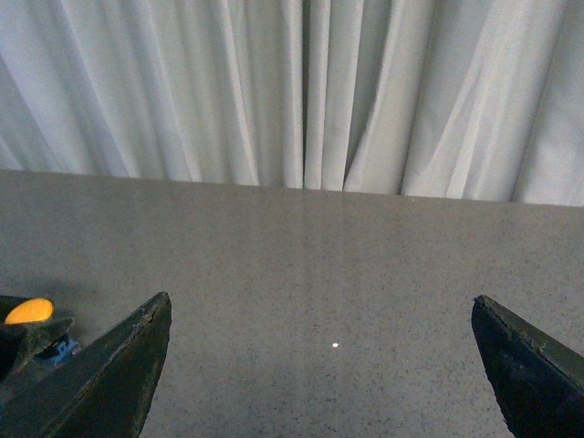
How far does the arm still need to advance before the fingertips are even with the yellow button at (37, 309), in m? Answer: 0.17 metres
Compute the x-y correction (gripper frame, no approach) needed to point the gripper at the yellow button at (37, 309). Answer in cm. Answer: left 24 centimetres, then down 17 centimetres
